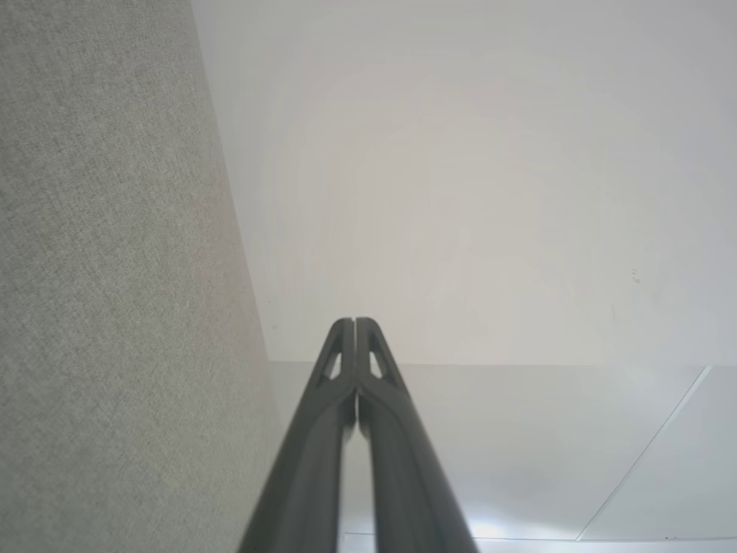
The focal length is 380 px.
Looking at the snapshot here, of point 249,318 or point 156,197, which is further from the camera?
point 249,318

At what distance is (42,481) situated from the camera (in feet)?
0.47

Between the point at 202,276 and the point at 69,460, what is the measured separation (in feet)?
0.56

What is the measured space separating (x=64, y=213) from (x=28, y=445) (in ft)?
0.32

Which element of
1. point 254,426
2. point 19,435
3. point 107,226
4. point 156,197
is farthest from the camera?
point 254,426

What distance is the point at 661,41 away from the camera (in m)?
0.45

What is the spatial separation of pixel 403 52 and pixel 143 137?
1.181ft

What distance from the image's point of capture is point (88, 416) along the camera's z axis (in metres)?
0.17

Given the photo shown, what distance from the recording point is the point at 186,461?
0.26 meters

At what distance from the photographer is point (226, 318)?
14.00 inches

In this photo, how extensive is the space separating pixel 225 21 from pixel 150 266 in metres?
0.39

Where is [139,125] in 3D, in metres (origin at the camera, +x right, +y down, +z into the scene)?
(-0.135, -0.089, 0.219)

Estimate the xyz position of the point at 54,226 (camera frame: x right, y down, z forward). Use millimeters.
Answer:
(-133, -21, 154)

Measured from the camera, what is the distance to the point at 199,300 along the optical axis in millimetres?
299

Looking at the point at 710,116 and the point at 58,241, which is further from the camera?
the point at 710,116

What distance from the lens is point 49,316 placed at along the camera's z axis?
0.493 feet

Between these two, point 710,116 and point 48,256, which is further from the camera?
point 710,116

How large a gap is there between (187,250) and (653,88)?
57.5 centimetres

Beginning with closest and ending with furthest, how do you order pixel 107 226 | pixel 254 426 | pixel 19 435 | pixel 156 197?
pixel 19 435
pixel 107 226
pixel 156 197
pixel 254 426

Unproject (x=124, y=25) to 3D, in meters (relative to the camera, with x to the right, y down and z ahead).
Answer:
(-0.137, -0.141, 0.207)

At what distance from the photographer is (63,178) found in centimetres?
16.0

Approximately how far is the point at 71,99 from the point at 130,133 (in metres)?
0.05

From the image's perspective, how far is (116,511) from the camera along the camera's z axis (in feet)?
0.61
